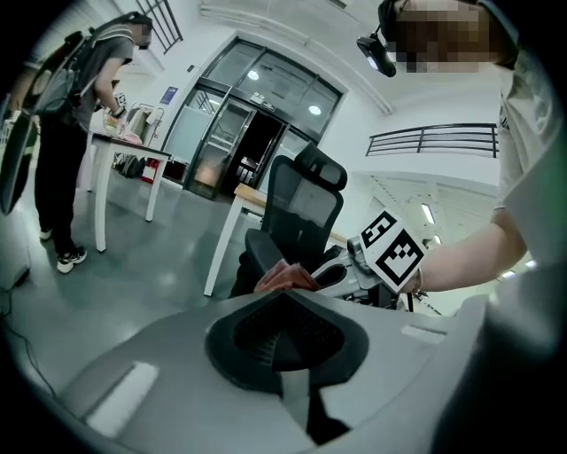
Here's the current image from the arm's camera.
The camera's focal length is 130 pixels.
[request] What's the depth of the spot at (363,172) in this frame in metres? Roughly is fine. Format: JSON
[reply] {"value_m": 3.1}
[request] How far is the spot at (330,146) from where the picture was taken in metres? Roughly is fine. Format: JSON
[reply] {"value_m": 3.0}
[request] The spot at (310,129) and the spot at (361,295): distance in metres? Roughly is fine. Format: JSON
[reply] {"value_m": 3.8}
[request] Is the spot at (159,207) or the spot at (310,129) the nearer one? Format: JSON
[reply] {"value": "spot at (159,207)"}
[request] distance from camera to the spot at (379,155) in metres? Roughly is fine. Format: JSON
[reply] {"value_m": 2.6}
